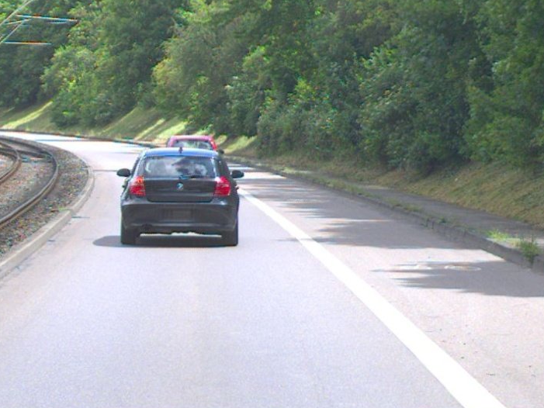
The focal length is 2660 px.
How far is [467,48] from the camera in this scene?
60340 millimetres

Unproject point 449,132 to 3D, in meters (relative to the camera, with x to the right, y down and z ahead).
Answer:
(4.40, -1.76, 65.70)

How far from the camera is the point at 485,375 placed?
18373 millimetres

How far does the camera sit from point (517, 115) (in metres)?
56.7

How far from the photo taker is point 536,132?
52233 millimetres

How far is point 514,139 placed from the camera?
52227 millimetres

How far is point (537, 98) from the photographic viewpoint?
51.6m

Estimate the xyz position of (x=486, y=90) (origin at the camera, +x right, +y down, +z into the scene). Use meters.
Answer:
(4.99, -2.64, 62.05)

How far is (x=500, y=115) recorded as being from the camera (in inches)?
2293

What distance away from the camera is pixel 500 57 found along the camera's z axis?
5888 cm

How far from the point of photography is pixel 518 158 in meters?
52.8
